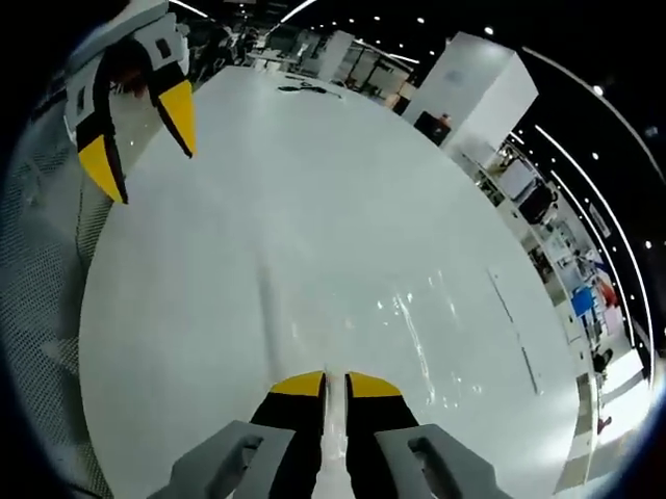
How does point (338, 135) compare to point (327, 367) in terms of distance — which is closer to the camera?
point (327, 367)

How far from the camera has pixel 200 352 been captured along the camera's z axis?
0.121 meters

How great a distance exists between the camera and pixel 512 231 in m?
1.717

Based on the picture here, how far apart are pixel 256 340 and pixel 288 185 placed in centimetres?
19.1

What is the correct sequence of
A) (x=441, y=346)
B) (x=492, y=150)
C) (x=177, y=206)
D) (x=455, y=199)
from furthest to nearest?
(x=492, y=150) → (x=455, y=199) → (x=441, y=346) → (x=177, y=206)

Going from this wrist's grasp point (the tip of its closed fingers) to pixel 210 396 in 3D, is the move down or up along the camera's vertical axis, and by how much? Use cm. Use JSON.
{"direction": "down", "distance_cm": 3.0}

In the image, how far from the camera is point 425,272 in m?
0.265

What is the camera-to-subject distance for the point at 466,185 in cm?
71.9

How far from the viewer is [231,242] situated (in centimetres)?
18.0

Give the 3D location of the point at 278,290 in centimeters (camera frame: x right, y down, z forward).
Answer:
(-4.6, 2.0, 17.3)

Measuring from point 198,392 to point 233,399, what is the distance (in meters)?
0.025

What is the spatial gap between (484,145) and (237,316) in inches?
119.63

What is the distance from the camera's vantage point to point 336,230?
0.795 ft

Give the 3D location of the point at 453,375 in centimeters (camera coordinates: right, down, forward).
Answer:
(12.8, 11.9, 19.0)

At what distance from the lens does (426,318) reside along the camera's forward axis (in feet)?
0.723

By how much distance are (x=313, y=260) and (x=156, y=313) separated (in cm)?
14.7

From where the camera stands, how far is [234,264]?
170mm

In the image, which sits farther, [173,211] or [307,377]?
[173,211]

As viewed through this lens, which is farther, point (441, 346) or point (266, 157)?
point (266, 157)

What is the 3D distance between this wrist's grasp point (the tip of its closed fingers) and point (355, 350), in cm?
4.4

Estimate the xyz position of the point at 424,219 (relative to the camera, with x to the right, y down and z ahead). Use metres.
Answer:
(0.154, -0.080, 0.349)

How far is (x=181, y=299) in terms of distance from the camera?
0.134 m

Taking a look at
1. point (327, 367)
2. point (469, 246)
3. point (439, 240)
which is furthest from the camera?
point (469, 246)

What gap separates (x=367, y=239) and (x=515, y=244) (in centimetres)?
75.7

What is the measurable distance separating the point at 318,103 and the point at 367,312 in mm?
715

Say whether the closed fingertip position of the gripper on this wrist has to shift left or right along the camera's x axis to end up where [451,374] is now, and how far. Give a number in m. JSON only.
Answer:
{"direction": "right", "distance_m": 0.113}

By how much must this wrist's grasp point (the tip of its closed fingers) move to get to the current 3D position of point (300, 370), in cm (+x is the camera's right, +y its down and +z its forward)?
(-3.6, 2.0, 1.6)
